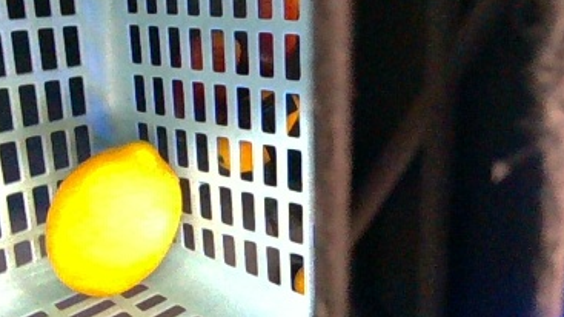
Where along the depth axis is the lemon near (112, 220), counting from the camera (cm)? 30.2 cm
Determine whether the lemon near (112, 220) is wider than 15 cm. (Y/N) N
